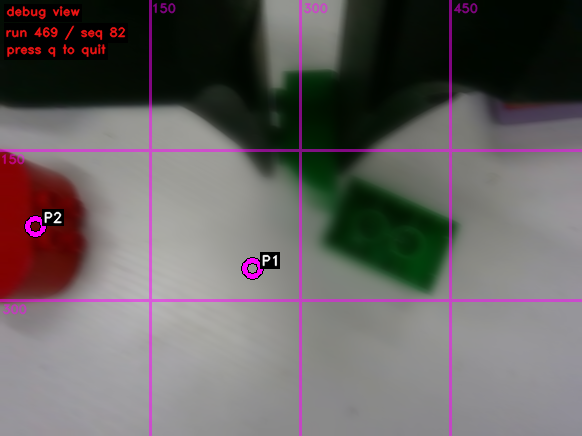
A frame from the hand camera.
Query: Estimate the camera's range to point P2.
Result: The depth is 14.2 cm.
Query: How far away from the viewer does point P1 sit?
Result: About 16.5 cm from the camera.
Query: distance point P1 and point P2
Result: I get 9.0 cm.
